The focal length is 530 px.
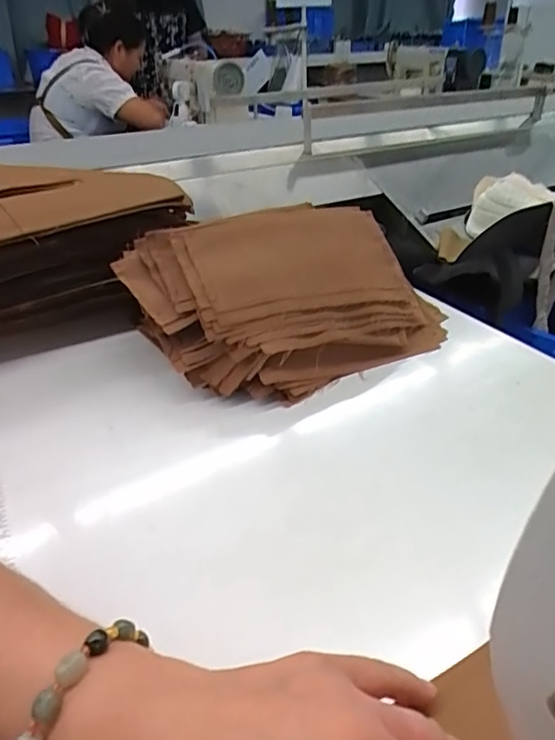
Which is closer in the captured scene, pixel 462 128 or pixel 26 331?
pixel 26 331

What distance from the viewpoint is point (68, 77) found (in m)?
1.723

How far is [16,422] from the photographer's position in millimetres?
442

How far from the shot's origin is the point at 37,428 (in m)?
0.434

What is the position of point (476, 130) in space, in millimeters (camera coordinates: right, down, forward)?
(501, -603, 1331)

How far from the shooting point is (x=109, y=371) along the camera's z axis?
50.0 cm

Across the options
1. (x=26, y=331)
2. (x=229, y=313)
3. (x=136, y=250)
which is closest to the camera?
(x=229, y=313)

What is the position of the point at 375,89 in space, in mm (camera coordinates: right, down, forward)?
(294, -838, 1580)

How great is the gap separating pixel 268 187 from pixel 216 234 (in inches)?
22.49

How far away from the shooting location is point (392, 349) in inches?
20.32

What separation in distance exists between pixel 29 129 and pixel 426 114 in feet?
5.104

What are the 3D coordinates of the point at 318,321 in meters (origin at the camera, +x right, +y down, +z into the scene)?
(0.038, -0.044, 0.481)

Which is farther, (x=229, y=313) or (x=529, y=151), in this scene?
(x=529, y=151)

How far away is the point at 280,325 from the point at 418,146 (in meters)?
0.955

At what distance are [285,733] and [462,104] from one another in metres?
1.402

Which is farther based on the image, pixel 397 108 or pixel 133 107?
pixel 133 107

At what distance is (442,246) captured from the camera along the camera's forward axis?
994 millimetres

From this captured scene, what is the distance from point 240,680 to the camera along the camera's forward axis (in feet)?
0.705

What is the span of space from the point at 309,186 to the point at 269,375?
69.4 centimetres

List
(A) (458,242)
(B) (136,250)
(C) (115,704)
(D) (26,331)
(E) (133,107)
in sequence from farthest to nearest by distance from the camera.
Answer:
(E) (133,107) → (A) (458,242) → (D) (26,331) → (B) (136,250) → (C) (115,704)

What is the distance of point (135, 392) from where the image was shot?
47.6 centimetres

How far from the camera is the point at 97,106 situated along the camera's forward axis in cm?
170.1

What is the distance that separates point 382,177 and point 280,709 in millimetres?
1068
